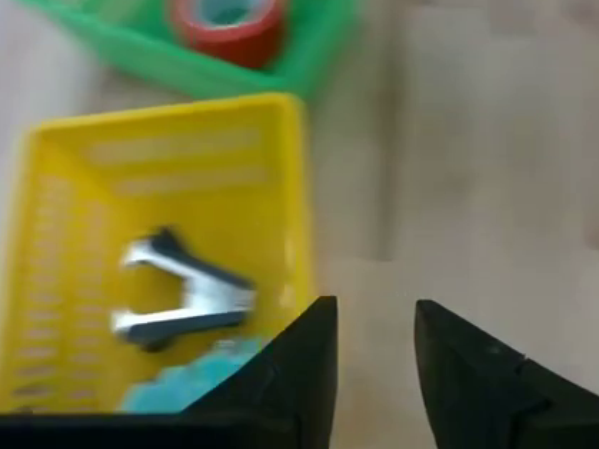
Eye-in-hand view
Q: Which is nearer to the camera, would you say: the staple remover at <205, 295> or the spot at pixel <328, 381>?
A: That's the spot at pixel <328, 381>.
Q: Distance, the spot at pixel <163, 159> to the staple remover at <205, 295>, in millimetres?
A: Estimated: 63 mm.
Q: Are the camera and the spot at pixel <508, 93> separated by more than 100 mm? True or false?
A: true
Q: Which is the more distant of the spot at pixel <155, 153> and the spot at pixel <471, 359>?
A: It would be the spot at pixel <155, 153>.
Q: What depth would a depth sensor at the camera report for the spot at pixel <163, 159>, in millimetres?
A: That's 209 mm.
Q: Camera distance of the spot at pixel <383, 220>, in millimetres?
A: Approximately 223 mm.
